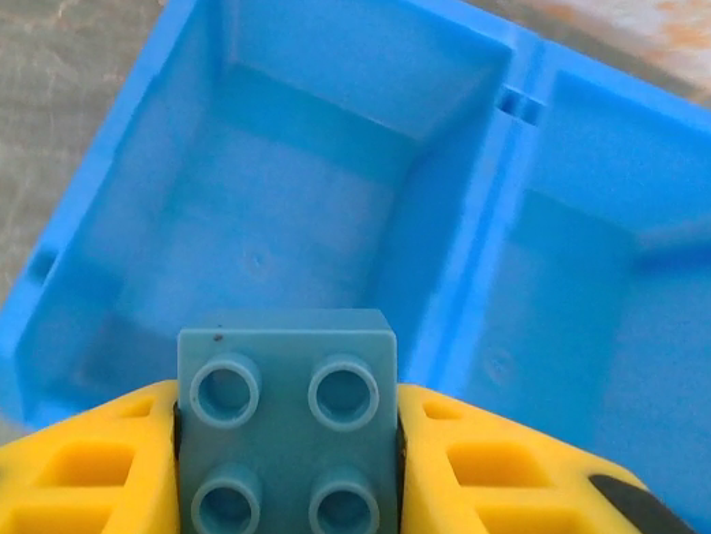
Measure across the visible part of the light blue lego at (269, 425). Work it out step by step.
Actual size ≈ 3.0 cm
Edge pixels: (180, 425), (396, 425)
Apparent size = 396 - 180 = 216 px
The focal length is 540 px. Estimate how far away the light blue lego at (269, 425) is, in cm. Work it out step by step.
Distance = focal length × actual size / apparent size = 540 × 3.0 / 216 = 7.5 cm
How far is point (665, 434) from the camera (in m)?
0.254
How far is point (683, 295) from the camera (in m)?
0.280
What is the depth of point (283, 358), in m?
0.072
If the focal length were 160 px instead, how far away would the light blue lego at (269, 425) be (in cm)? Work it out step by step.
Distance = focal length × actual size / apparent size = 160 × 3.0 / 216 = 2.2 cm
